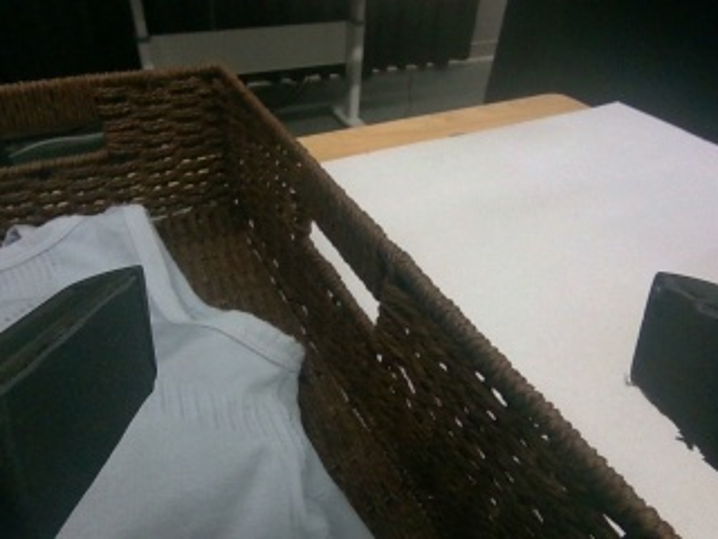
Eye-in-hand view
A string stretched from the white table at pixel (x=571, y=236) to the garment at pixel (x=212, y=414) would measure 34.0 centimeters.
The estimated depth of the white table at pixel (x=571, y=236) from the camera is 41.6 centimeters.
From the lens, the garment at pixel (x=212, y=414) is about 18.7 centimeters away.
The surface at (x=553, y=486) appears at a camera distance of 14.1 centimeters.
The range from the camera to the surface at (x=568, y=55) is 128.0 centimeters.
